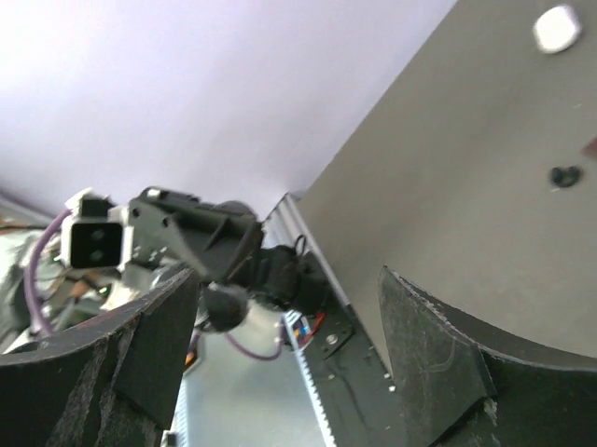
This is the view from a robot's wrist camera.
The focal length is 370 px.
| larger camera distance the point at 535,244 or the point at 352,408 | The point at 352,408. |
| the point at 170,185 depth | 75 cm. |
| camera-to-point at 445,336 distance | 8 cm. |
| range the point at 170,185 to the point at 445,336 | 74 cm. |
